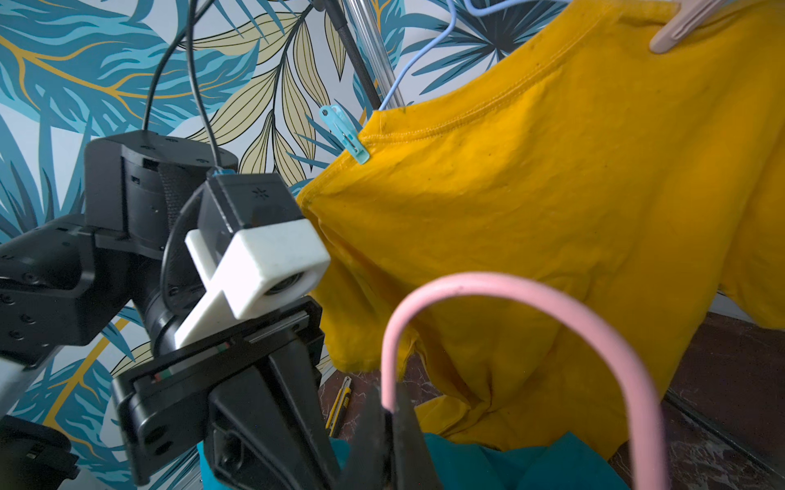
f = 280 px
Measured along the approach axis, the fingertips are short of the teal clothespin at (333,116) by 19 centimetres.
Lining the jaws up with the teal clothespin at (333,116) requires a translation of 5 centimetres left and 7 centimetres up.
